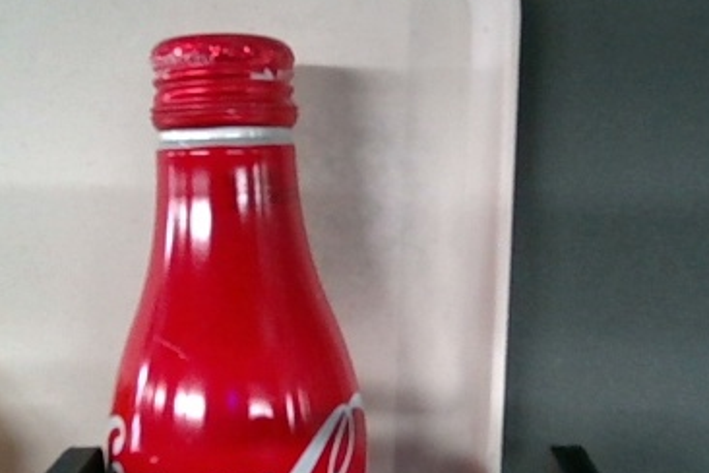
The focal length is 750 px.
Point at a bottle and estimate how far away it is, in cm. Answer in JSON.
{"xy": [237, 415], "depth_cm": 12.8}
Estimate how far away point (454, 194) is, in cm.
17.8
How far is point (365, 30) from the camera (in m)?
0.177
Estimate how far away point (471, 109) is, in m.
0.175
